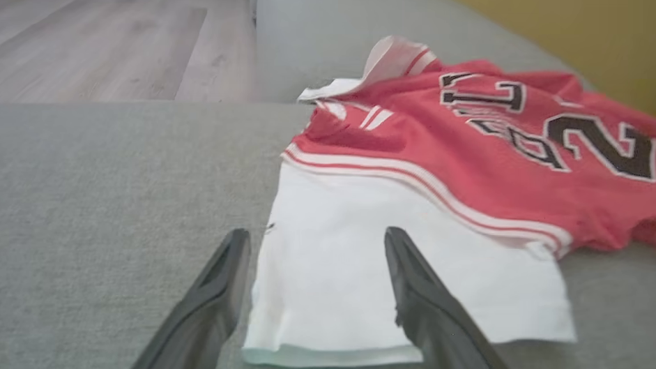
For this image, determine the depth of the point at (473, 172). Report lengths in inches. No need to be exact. 8 inches
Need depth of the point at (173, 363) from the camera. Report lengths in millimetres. 60 millimetres
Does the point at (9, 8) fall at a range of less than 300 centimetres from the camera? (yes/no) yes
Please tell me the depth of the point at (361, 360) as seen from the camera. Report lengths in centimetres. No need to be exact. 12 centimetres
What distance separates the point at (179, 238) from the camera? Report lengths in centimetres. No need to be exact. 15 centimetres
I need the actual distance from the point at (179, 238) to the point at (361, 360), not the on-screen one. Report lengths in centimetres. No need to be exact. 10 centimetres
